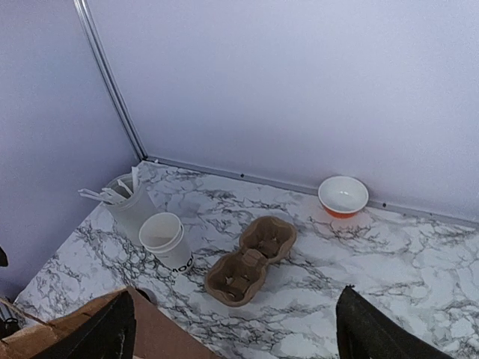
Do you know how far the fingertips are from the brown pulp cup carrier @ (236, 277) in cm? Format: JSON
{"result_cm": 43.4}
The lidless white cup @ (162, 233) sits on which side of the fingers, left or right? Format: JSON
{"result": "left"}
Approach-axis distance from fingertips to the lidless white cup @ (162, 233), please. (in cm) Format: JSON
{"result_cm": 34.3}
